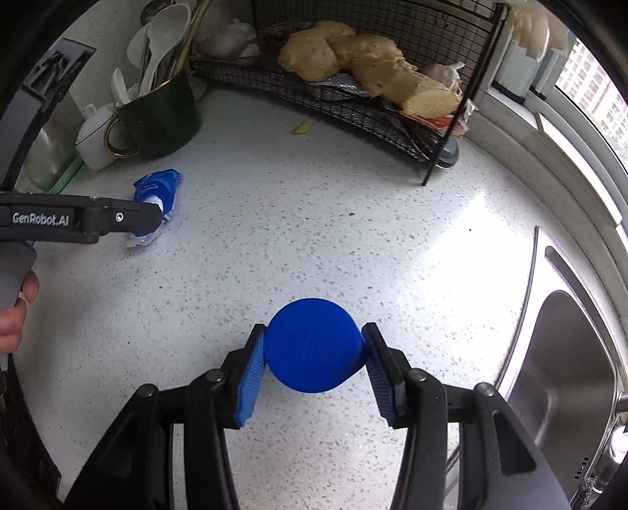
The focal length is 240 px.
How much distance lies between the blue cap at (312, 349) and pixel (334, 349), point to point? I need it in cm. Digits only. 1.0
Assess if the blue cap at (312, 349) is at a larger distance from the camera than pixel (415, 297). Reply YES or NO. NO
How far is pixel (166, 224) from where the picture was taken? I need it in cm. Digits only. 17.8
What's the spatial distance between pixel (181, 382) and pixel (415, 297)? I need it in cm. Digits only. 17.9
